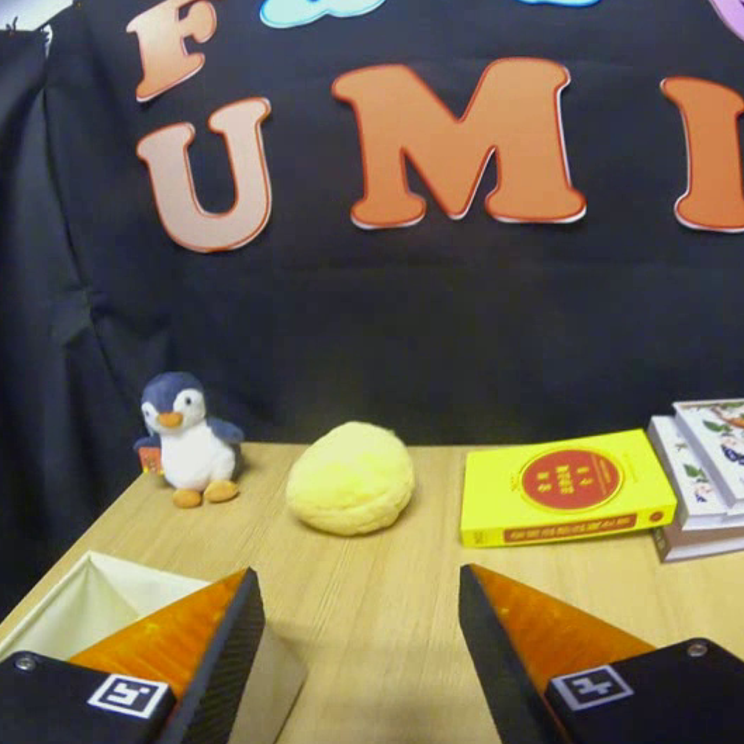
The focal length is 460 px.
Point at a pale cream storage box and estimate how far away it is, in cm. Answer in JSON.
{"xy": [101, 602], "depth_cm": 34.5}
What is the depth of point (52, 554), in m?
0.90
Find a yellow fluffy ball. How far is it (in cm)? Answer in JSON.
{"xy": [352, 478], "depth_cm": 53.1}
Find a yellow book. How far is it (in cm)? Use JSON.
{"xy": [566, 488], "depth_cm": 51.7}
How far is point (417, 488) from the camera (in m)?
0.65
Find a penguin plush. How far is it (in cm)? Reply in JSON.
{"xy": [189, 438], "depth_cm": 65.2}
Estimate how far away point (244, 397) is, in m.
0.95
